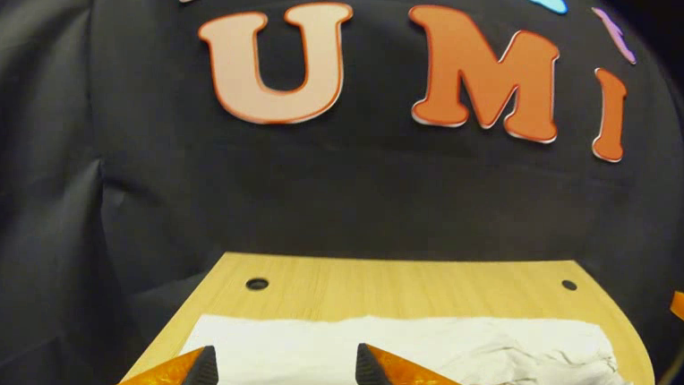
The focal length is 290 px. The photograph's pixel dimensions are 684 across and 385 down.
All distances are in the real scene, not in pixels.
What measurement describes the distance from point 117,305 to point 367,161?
2.609 feet

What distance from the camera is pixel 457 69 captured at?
1.695ft

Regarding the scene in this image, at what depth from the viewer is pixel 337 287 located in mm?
666

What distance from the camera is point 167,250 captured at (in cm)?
68.1

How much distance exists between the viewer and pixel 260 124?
600 millimetres

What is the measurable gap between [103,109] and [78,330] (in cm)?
66.9

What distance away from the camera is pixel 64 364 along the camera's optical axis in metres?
0.329

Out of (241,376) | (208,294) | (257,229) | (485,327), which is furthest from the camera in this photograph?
(257,229)

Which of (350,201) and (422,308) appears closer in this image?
(422,308)

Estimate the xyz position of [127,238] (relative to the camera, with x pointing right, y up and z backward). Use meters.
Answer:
(-0.560, -0.121, -0.591)

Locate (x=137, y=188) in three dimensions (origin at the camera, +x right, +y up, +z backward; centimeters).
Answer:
(-50.7, 3.0, -58.8)

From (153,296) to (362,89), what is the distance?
81.8 centimetres

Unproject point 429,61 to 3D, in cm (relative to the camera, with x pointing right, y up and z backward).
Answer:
(19.1, 30.9, -52.0)

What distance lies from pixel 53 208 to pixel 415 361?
2.837ft

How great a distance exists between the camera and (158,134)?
1.867 feet

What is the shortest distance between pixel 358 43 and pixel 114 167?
26.04 inches

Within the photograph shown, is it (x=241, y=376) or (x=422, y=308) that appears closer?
(x=241, y=376)

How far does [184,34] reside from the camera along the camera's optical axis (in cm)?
49.9

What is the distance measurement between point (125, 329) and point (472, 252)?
1.037 meters

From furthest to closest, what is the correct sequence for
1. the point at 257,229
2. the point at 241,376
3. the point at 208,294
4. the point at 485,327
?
the point at 257,229 → the point at 208,294 → the point at 485,327 → the point at 241,376

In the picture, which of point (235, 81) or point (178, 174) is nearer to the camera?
point (235, 81)

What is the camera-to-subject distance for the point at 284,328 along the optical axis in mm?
494

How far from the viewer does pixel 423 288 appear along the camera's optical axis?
0.675 meters
